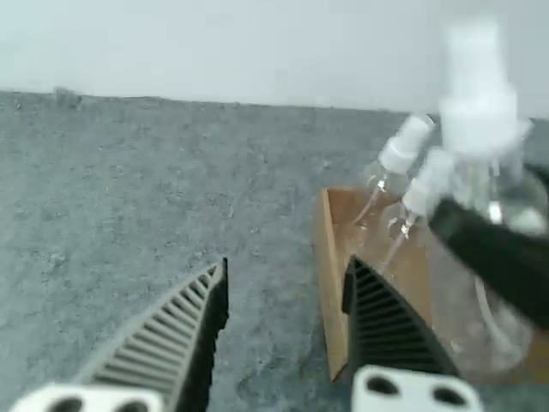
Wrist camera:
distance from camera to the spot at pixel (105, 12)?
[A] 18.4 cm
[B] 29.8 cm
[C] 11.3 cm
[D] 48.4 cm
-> [D] 48.4 cm
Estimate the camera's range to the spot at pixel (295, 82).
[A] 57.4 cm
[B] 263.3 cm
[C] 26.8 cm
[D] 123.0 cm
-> [A] 57.4 cm
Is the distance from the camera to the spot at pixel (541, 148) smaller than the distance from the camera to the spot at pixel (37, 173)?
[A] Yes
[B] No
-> [B] No
